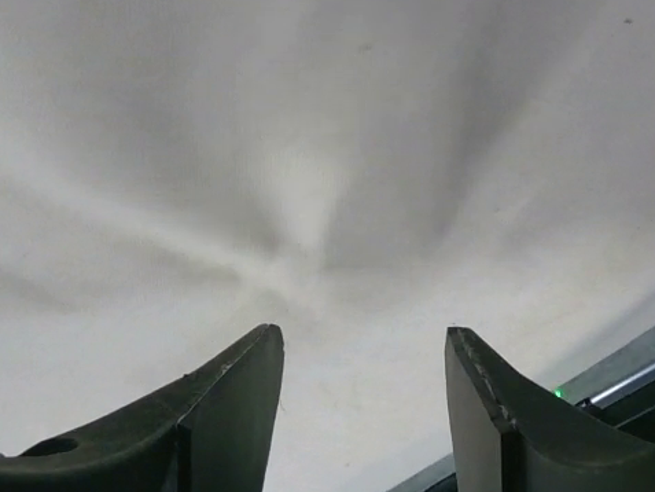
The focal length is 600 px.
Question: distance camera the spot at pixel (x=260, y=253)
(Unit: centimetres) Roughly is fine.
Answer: Relative to the camera, the spot at pixel (x=260, y=253) sits at a depth of 16 cm.

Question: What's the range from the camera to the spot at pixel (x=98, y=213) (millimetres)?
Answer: The spot at pixel (x=98, y=213) sits 150 mm from the camera.

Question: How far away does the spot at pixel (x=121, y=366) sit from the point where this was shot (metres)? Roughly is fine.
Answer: Along the camera's viewing axis, the spot at pixel (x=121, y=366) is 0.19 m out.

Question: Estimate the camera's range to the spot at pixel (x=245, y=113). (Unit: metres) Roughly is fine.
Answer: The range from the camera to the spot at pixel (x=245, y=113) is 0.13 m.

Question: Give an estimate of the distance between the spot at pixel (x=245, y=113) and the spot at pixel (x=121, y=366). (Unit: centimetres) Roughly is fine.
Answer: The actual distance between the spot at pixel (x=245, y=113) and the spot at pixel (x=121, y=366) is close to 10 cm.

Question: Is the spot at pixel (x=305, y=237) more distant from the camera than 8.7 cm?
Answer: yes

